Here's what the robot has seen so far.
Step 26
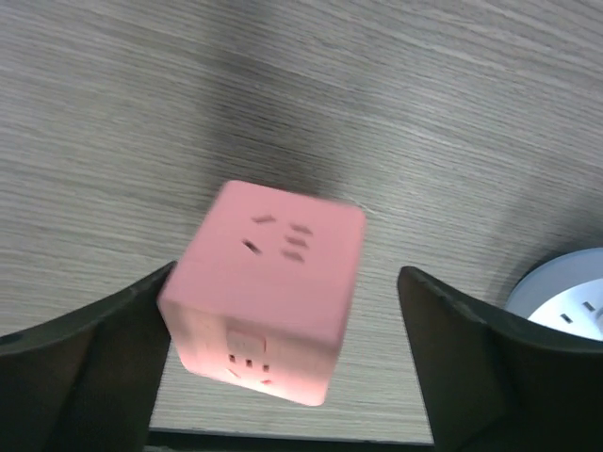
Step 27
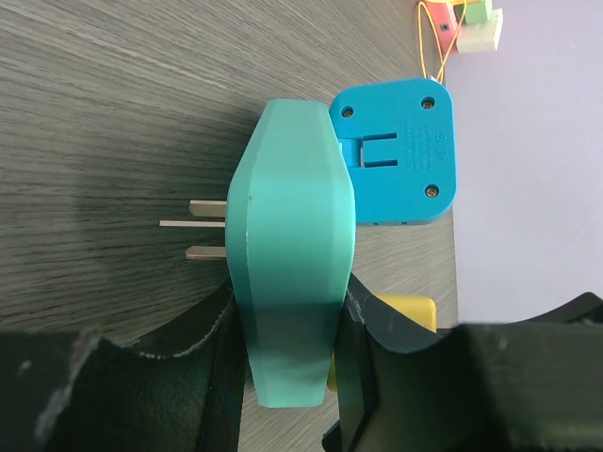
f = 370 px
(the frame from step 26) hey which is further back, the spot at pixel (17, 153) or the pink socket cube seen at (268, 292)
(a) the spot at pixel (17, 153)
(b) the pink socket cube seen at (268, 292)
(a) the spot at pixel (17, 153)
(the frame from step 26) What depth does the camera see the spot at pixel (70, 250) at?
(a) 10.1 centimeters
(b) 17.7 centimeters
(b) 17.7 centimeters
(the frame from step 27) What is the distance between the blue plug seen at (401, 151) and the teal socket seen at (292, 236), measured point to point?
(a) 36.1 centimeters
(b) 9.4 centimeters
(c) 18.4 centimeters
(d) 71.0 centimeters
(b) 9.4 centimeters
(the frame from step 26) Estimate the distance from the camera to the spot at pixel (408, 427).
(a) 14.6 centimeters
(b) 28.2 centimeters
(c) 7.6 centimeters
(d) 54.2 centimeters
(b) 28.2 centimeters
